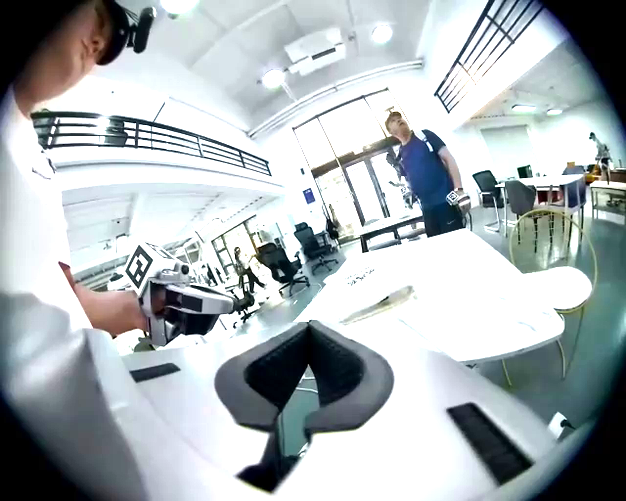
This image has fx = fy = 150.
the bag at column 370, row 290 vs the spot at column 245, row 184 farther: The spot at column 245, row 184
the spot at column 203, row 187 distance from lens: 218 centimeters
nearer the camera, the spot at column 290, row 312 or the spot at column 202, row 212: The spot at column 290, row 312
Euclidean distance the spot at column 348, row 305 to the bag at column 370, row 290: 8 centimeters
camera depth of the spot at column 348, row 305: 43 centimeters
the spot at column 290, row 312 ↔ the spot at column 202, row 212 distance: 373 centimeters
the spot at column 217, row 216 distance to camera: 455 centimeters
